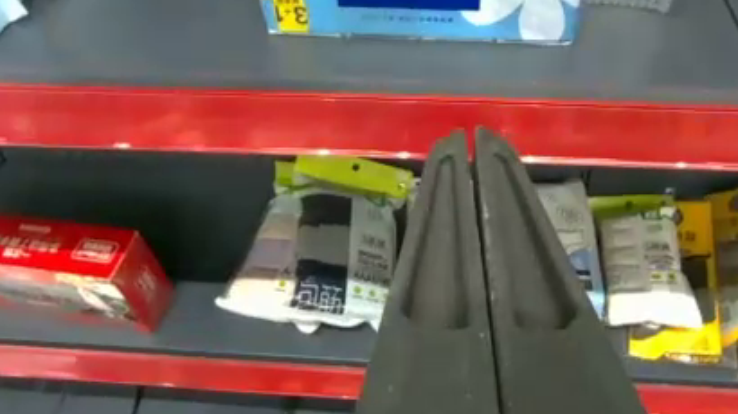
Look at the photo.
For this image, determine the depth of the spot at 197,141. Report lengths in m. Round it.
Estimated at 0.38 m.
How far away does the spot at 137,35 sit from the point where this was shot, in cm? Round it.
41 cm or so.
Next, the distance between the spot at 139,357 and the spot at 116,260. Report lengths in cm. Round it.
Looks like 13 cm.
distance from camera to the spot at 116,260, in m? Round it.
Estimated at 0.67 m.
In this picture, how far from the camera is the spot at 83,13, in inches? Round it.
Maybe 17 in.
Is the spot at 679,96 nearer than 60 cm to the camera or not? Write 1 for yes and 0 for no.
1
